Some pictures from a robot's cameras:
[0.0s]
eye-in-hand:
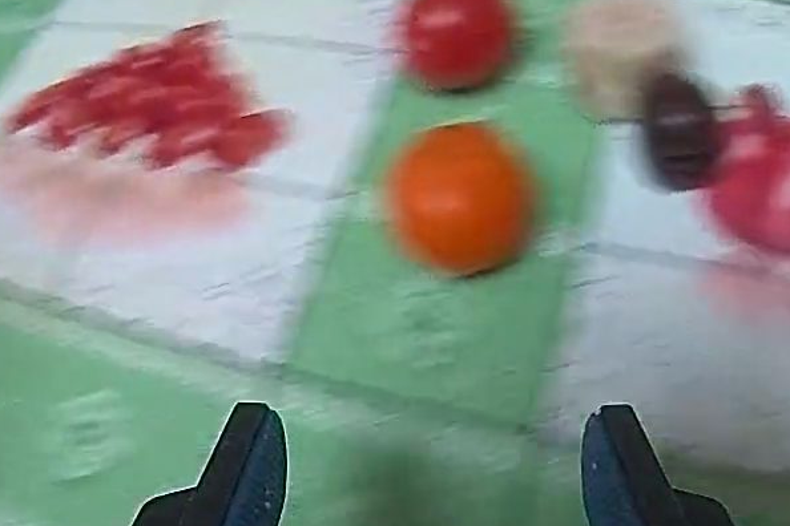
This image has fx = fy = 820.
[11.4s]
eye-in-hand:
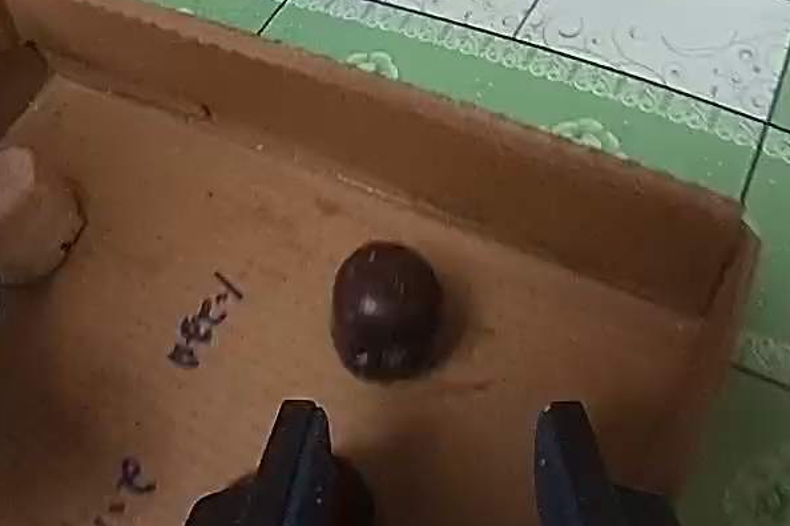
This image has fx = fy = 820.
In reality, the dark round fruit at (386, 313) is 22 millimeters wide.
